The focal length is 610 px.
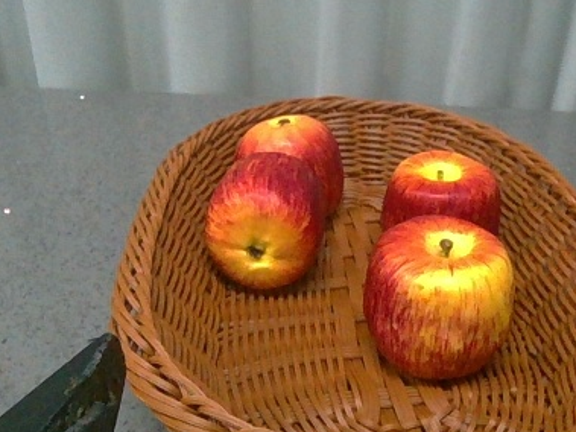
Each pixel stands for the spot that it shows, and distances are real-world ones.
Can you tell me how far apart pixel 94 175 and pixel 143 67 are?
0.249m

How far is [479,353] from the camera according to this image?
0.258 m

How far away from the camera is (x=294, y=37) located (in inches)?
25.62

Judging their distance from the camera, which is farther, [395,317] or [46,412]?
[395,317]

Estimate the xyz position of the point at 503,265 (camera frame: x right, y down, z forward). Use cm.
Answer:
(9.4, 2.2, 26.1)

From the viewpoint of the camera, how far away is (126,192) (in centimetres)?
46.5

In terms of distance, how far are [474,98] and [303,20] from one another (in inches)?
8.05

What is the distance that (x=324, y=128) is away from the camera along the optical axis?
0.386m

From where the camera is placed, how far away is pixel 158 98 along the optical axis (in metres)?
0.656

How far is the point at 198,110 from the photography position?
0.626 metres

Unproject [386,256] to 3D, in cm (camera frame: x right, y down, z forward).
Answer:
(4.5, 1.8, 27.3)

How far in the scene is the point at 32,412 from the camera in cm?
7.9

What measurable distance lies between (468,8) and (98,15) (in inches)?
15.50

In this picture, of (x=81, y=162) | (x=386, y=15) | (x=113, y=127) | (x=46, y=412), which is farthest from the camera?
(x=386, y=15)

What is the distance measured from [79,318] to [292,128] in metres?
0.165

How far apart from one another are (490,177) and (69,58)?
1.672 feet

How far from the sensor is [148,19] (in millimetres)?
662

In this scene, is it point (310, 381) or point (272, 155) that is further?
point (272, 155)

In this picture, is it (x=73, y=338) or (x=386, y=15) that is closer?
(x=73, y=338)

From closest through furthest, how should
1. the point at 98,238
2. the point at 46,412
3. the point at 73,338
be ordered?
the point at 46,412
the point at 73,338
the point at 98,238

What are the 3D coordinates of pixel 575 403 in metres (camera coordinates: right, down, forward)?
(0.120, 0.079, 0.248)

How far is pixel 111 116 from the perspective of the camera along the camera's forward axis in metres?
0.603

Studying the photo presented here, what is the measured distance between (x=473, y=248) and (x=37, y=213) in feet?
1.023
